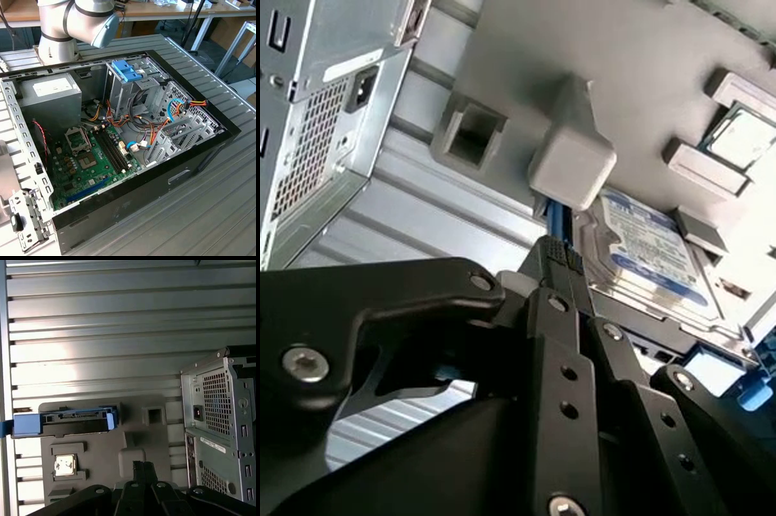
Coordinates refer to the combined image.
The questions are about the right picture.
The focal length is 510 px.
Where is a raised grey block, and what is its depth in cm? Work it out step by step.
Pixel: (568, 153)
Endpoints: (544, 133), (616, 155)
Size in pixels = √((616 - 544)² + (155 - 133)²) = 75 px
True size ≈ 3.0 cm
Distance from the camera = focal length × true size / size in pixels = 510 × 3.0 / 75 = 20.4 cm
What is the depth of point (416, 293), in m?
0.099
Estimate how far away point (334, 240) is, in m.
0.391
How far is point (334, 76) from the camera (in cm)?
19.5
